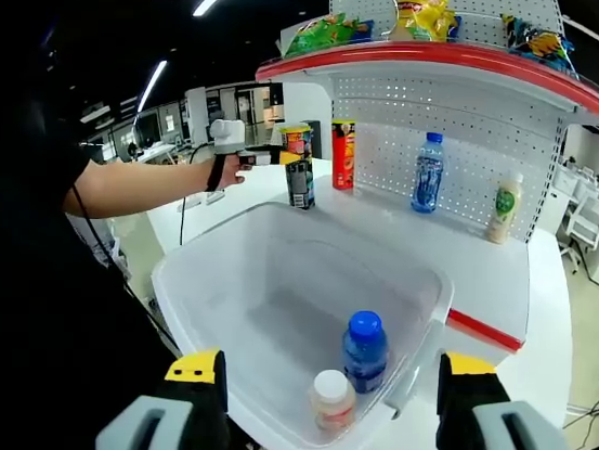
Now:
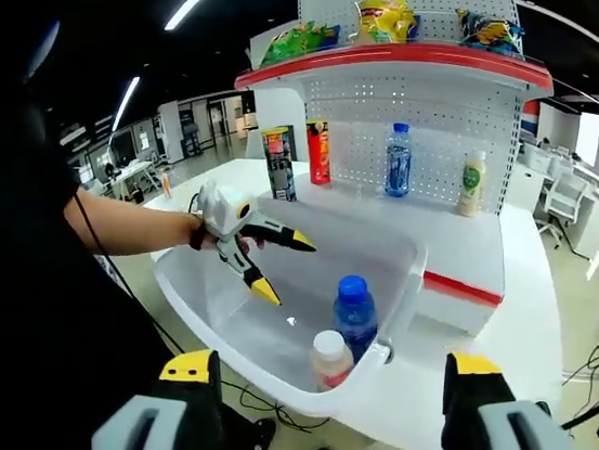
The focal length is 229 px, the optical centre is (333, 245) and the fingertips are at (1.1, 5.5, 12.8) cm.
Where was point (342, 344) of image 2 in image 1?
[346, 387]
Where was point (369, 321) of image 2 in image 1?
[379, 360]
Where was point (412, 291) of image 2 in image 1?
[431, 340]
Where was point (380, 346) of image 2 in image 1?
[387, 407]
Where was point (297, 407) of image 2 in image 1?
out of view
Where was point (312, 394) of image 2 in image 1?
[307, 447]
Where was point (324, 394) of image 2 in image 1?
[321, 448]
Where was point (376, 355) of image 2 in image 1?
[381, 415]
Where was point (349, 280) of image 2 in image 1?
[362, 316]
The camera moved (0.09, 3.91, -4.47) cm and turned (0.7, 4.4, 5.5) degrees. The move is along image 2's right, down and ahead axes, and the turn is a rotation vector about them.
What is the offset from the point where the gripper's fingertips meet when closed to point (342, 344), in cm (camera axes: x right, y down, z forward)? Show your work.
Same point in image 1: (346, 387)
Lens distortion: too large to triangulate
Estimated depth ≈ 26.7 cm
Right of the camera ≈ 1.1 cm
Down from the camera ≈ 12.3 cm
From the fingertips = (right, down, depth) − fingertips = (1.1, 12.3, 26.7) − (1.1, 5.5, 12.8) = (0.0, 6.8, 13.9) cm
Between the fingers? no
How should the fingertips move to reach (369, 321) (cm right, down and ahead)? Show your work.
Same point in image 1: (379, 360)
Lens distortion: too large to triangulate
Estimated depth ≈ 32.4 cm
Right of the camera ≈ 5.3 cm
Down from the camera ≈ 11.2 cm
From the fingertips = (right, down, depth) − fingertips = (5.3, 11.2, 32.4) − (1.1, 5.5, 12.8) = (4.2, 5.7, 19.6) cm
Between the fingers? no
